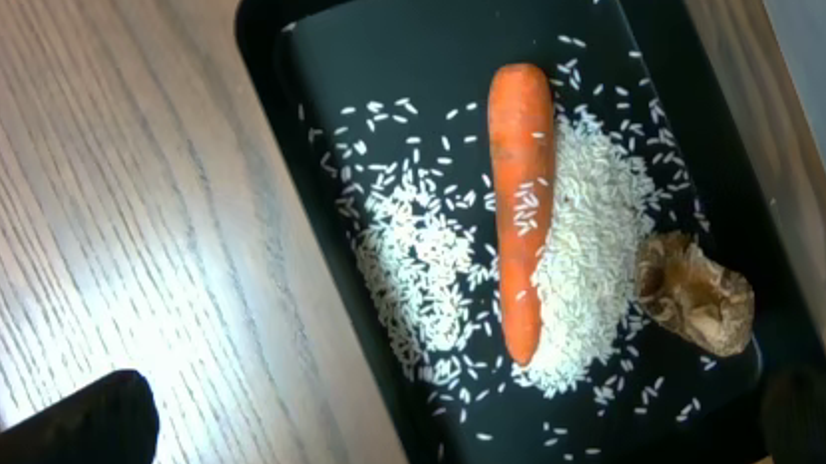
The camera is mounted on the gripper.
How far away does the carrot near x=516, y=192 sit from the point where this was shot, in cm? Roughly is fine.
29cm
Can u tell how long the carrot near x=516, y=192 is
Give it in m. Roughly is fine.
0.13m
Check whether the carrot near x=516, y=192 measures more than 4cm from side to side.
no
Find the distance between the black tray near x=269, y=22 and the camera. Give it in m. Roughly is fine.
0.29m
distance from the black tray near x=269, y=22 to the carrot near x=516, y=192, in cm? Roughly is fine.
13cm
